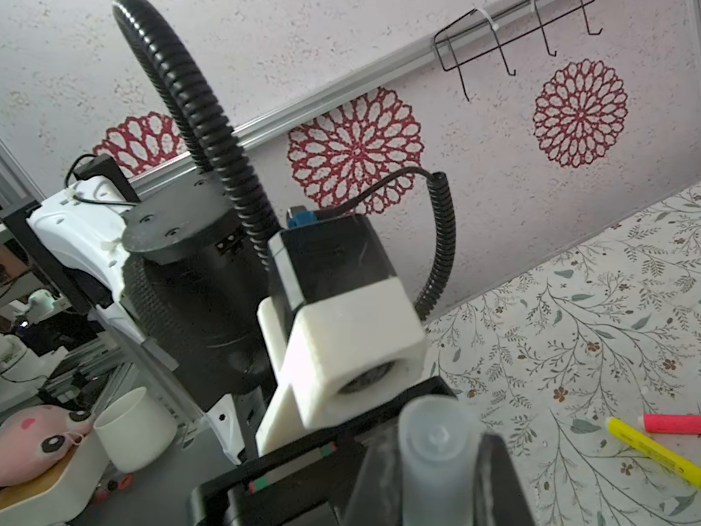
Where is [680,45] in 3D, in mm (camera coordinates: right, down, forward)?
(542, -331, 652)

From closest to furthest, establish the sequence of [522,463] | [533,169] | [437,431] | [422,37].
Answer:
[437,431] → [522,463] → [422,37] → [533,169]

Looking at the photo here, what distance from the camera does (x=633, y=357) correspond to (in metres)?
0.521

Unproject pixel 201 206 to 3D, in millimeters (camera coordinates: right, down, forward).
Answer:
(-61, -24, 214)

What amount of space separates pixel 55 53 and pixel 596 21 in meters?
0.759

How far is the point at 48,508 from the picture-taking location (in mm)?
803

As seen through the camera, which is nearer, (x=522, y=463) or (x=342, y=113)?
(x=522, y=463)

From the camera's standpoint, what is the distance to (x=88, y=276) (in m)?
0.469

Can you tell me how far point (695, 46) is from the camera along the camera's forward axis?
0.651m

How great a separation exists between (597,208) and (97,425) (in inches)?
34.47

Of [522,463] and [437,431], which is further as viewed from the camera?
[522,463]

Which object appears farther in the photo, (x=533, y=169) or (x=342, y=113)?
(x=533, y=169)

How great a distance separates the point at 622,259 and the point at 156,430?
0.759 metres

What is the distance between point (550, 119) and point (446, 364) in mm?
398

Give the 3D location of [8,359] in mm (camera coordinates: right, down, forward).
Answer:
(-754, 189, 1279)

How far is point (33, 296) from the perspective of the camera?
1.195 m

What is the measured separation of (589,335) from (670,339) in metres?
0.096

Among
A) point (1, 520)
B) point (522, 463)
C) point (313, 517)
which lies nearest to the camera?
point (313, 517)

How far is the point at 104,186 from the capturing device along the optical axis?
1.461 feet

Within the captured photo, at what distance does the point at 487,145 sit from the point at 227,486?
0.655 meters

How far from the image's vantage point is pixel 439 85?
2.227 ft

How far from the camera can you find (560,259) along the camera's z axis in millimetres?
713

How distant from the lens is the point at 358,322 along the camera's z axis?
0.412 ft
